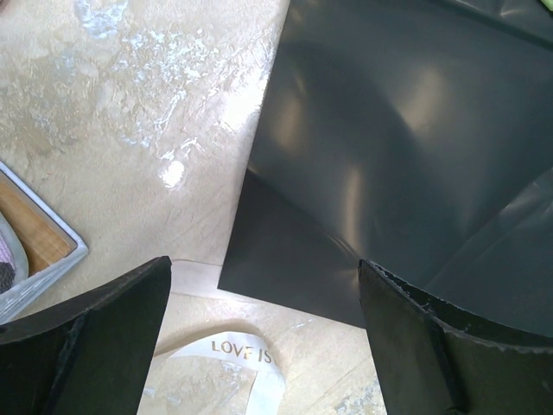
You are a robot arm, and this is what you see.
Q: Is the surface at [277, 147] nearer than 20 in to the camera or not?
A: Yes
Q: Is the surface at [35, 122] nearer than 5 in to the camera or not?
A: No
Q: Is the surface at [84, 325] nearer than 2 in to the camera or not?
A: No
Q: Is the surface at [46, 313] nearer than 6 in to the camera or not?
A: Yes
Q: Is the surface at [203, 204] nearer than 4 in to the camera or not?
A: No
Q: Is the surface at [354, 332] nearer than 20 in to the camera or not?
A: Yes
